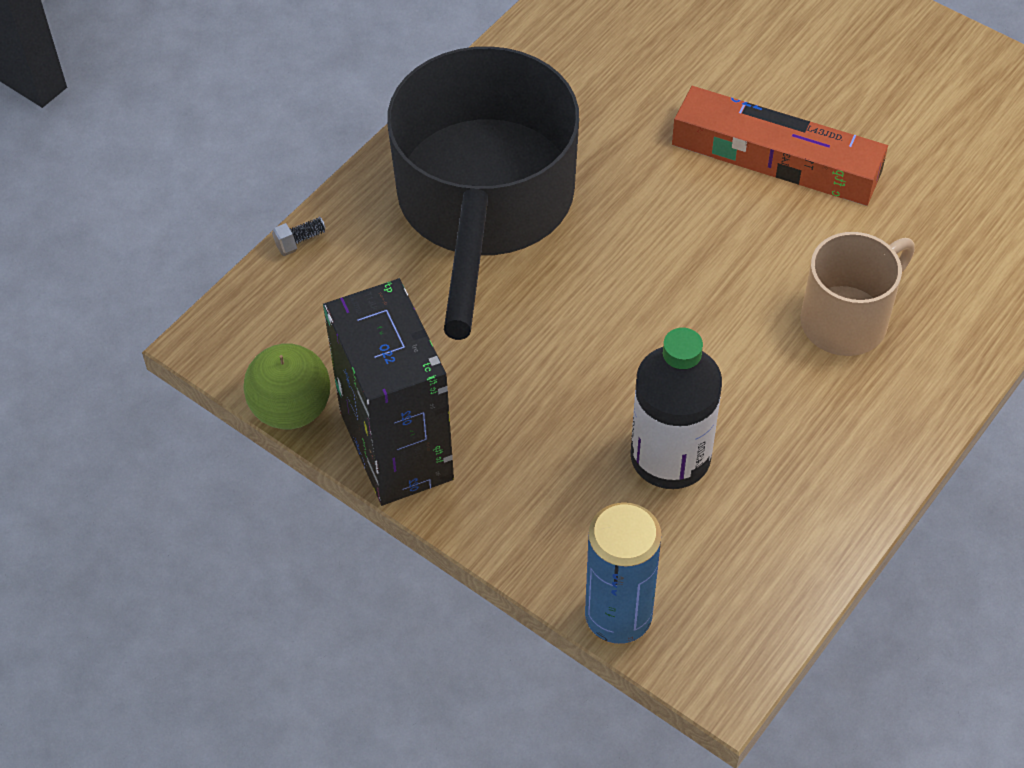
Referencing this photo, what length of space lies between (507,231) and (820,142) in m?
0.30

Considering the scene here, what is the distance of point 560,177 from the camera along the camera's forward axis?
1618 mm

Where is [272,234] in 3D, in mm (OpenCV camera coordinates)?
(-216, -135, 1658)

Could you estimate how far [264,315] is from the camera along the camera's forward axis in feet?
5.32

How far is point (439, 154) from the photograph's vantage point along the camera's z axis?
1.72 meters

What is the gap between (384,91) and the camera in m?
2.99

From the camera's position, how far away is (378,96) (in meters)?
2.99

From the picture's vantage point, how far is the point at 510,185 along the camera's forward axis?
5.178 ft

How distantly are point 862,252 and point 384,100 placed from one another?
1528mm

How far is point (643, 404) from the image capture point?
1.44 meters

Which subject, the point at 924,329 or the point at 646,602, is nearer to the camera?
the point at 646,602

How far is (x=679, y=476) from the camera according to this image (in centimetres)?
149.9

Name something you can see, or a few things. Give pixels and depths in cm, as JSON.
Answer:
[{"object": "box", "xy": [390, 390], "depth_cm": 138.6}, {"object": "bolt", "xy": [296, 234], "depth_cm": 165.0}]

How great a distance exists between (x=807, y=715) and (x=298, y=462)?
1.06 meters

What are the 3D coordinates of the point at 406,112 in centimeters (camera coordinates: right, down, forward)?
(-9.6, -24.8, 167.7)

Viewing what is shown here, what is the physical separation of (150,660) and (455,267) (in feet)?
3.63

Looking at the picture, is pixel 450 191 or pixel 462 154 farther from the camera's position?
pixel 462 154

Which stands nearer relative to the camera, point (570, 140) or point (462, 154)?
point (570, 140)
